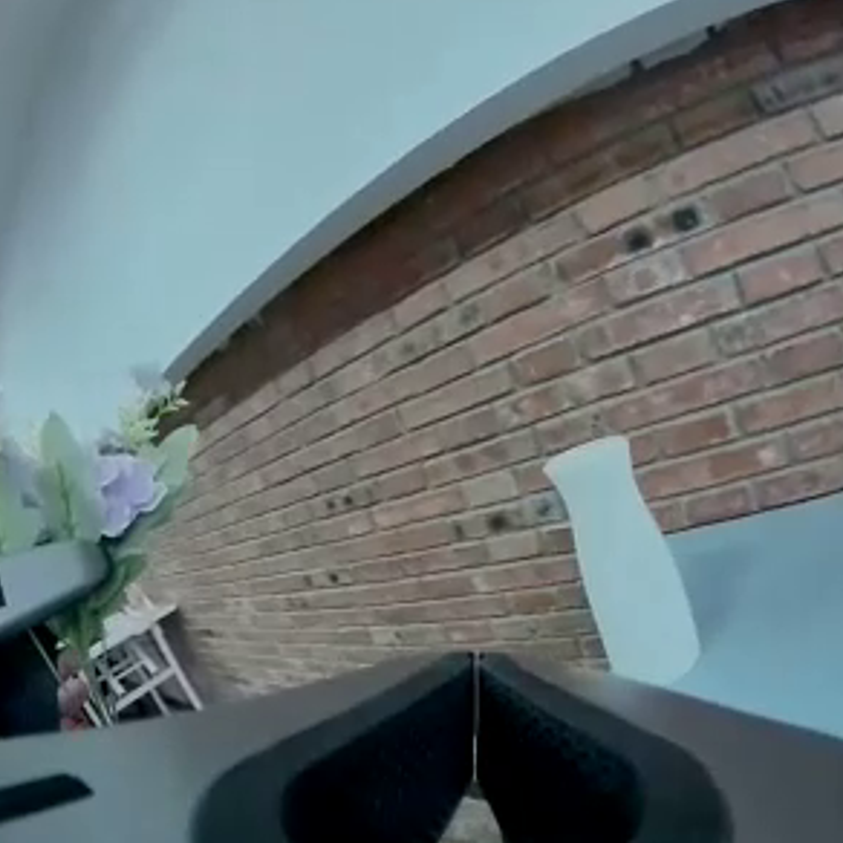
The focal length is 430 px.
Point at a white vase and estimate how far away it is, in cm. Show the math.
Location: (625, 547)
Edges: (580, 579), (668, 549)
Size in pixels = √((668 - 580)² + (579 - 549)²) = 93 px
Actual size ≈ 8.5 cm
Depth = focal length × actual size / size in pixels = 430 × 8.5 / 93 = 39.3 cm
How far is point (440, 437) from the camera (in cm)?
79.3
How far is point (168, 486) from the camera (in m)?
0.211
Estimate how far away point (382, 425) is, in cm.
84.0
